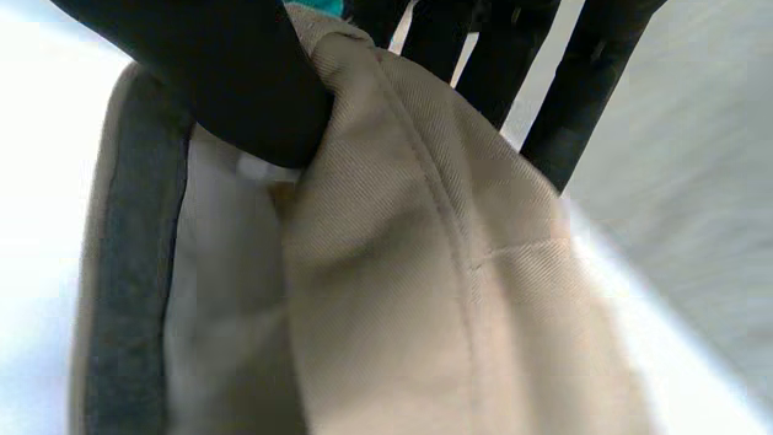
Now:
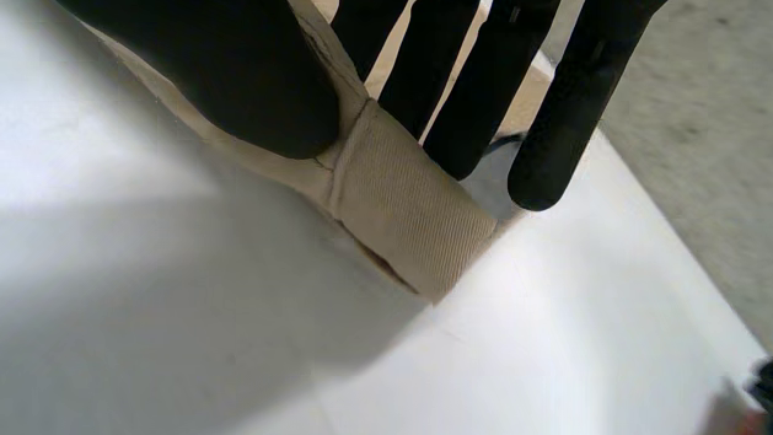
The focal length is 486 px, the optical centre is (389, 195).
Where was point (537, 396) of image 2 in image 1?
out of view
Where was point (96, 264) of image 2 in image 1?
out of view
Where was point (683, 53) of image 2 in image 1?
[732, 268]
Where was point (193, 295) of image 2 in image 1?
out of view
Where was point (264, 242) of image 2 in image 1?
out of view
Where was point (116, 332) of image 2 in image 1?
out of view
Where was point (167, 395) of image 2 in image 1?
out of view
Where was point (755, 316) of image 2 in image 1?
out of view
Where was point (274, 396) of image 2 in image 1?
out of view
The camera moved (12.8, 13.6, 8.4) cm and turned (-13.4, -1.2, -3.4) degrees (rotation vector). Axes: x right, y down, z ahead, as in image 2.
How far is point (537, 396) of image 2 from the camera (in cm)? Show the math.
Match in image 1: out of view, so can't triangulate
Depth by eye: about 21.6 cm
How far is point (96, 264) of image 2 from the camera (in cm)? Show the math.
Match in image 1: out of view, so can't triangulate
Depth by eye: about 13.0 cm
